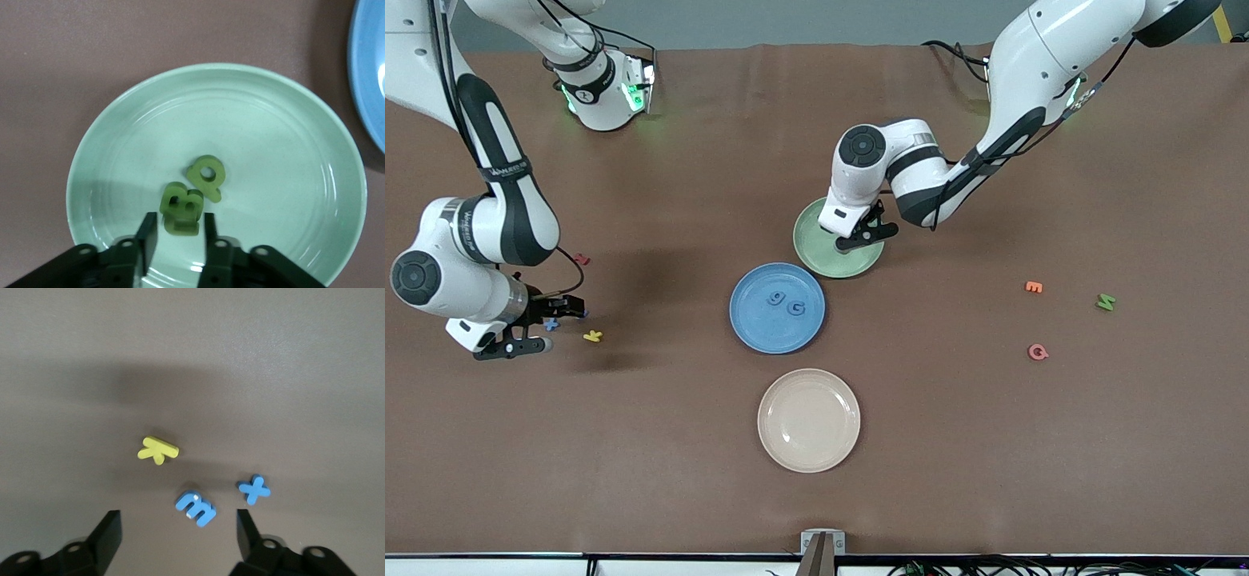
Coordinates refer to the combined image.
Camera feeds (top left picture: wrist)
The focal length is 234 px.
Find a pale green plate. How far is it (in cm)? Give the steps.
Pixel: (270, 121)
Edges: (68, 177), (365, 173)
Apparent size = sqrt((365 - 68)^2 + (177 - 173)^2) = 297 px
Actual size: about 18.7 cm
Distance = focal length * actual size / apparent size = 234 * 18.7 / 297 = 14.7 cm
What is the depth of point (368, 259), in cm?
19.3
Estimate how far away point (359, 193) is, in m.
0.149
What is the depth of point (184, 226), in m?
0.164
